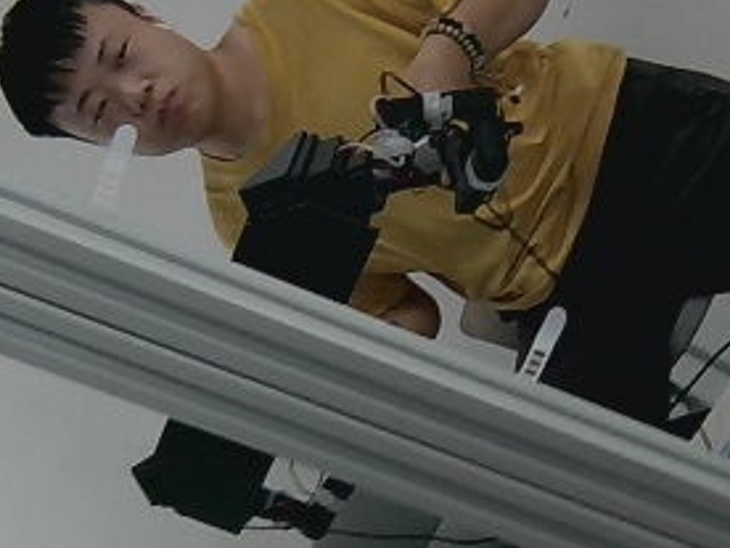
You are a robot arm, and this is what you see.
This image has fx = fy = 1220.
Checking: how far is point (99, 72) from my camera right now (m)? Number only. 1.50
What depth would a depth sensor at the camera report for point (281, 422) (m)? Number only. 0.49
Please estimate how far point (281, 422) lies from point (67, 239). Use m. Number only. 0.11
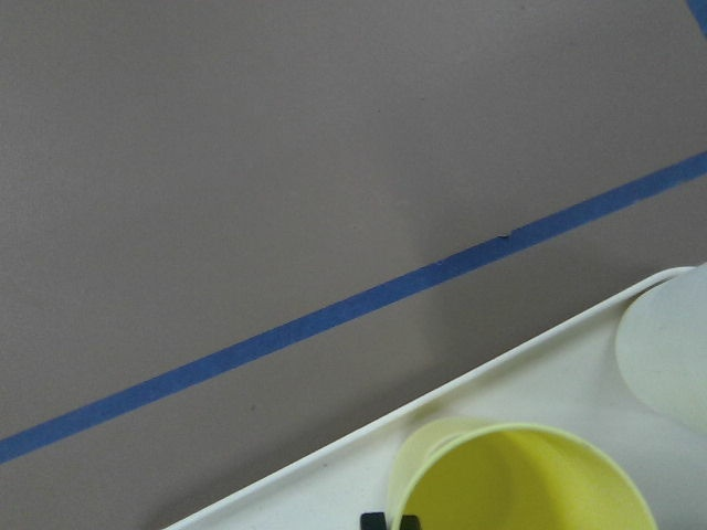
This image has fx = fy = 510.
Checking: how far is point (381, 375) from my camera right now (m)? Number only. 0.23
What depth would a depth sensor at the camera report for point (604, 87) (m)? Number only. 0.24
Please estimate how far point (38, 201) lies from point (604, 87). Use m. Number only. 0.28
